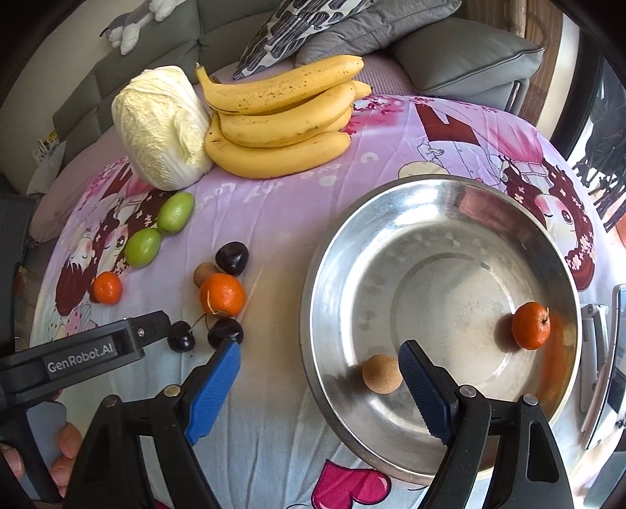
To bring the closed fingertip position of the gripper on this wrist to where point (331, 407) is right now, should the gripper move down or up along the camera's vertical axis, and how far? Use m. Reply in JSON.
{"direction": "down", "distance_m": 0.040}

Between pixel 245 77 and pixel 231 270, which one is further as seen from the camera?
pixel 245 77

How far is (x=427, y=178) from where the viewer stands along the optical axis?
0.179m

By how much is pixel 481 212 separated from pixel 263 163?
229mm

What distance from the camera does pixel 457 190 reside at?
0.178 m

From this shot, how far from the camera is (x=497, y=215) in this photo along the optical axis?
172 millimetres

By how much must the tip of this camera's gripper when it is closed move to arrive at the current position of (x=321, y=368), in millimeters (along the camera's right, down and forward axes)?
(1, 20, 9)

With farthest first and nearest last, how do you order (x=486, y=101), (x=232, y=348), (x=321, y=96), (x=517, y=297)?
1. (x=486, y=101)
2. (x=321, y=96)
3. (x=517, y=297)
4. (x=232, y=348)

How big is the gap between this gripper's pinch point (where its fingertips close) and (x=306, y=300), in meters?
0.033

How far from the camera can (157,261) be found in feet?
0.773

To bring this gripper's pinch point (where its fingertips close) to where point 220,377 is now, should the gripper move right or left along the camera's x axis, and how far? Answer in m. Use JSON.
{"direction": "left", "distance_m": 0.040}

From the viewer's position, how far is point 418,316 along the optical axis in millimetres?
170

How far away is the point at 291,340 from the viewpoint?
0.176 meters

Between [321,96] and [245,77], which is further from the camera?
[245,77]

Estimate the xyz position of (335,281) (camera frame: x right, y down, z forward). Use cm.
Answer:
(1.3, 0.4, 17.2)

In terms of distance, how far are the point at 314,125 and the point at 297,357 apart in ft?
0.729

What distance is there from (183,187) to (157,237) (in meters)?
0.085

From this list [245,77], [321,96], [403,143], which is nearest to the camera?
[321,96]

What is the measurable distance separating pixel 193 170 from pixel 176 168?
0.026 metres

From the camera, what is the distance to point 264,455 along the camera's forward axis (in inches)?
5.42

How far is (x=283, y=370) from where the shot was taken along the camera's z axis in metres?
0.166

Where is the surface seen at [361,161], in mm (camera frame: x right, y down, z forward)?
(49, -127, 244)

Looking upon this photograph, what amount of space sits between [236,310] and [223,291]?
19mm

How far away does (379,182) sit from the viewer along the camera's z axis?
0.216m

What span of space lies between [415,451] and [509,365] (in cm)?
10.2

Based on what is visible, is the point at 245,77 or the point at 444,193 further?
the point at 245,77

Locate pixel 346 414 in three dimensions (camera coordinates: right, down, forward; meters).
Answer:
(0.018, 0.084, 0.127)
